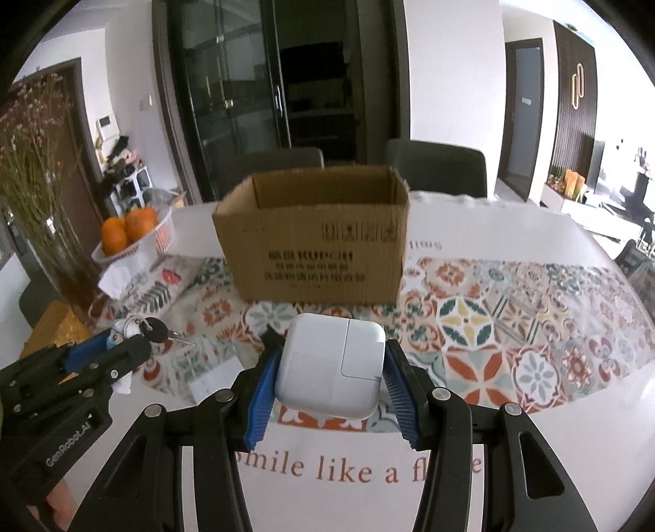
Q: Moving from the white square power adapter to the key seen at [153, 327], does the horizontal pixel coordinate increase?
[A] no
[B] yes
A: A
Q: Of the white square power adapter or the key seen at [153, 327], which would a left-moving sweep hit last?
[A] the key
[B] the white square power adapter
A: A
Q: Say the patterned cloth seen at [540, 337] is blown leftward. Does it drift toward the middle or the edge of the image?
[A] the middle
[B] the edge
A: A
